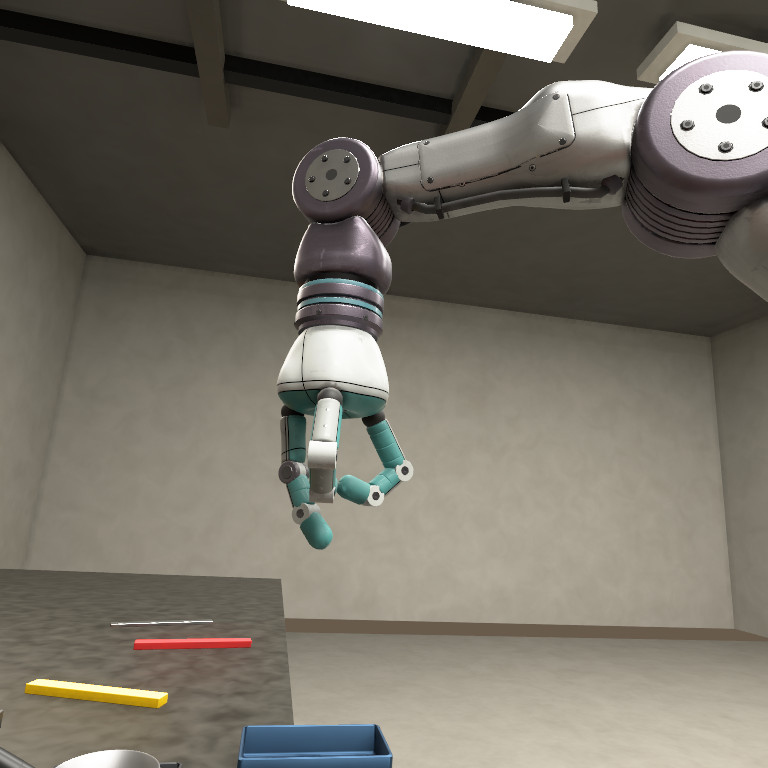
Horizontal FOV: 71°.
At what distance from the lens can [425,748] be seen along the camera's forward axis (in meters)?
3.163

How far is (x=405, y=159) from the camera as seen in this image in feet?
1.176

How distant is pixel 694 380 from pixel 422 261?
194.47 inches

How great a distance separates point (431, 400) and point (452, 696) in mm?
4038

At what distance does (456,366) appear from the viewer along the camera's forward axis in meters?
7.701

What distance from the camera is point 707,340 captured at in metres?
8.640

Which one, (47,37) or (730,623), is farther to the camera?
(730,623)

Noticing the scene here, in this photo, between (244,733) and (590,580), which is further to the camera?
(590,580)

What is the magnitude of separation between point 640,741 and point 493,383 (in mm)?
4874

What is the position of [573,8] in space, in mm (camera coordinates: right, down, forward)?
(1040, -2062, 2965)

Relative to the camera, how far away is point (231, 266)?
711.8 cm

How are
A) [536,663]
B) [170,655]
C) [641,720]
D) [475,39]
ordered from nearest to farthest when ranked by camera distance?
[170,655] → [475,39] → [641,720] → [536,663]

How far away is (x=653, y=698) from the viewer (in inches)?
170.81

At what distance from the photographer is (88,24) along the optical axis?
357.2 centimetres

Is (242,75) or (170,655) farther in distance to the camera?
(242,75)

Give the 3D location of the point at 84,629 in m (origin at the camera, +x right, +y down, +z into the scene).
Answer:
(-0.876, 0.718, 1.580)

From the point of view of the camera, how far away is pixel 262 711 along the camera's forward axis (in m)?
1.039

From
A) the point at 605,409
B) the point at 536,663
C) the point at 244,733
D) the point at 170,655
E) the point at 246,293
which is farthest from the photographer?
the point at 605,409

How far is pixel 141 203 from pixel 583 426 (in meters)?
6.416

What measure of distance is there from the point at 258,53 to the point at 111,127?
5.473 feet

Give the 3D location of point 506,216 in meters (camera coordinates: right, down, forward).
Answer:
(1.258, -1.720, 5.547)

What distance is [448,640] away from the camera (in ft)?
19.397

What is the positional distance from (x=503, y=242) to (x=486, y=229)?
356 mm
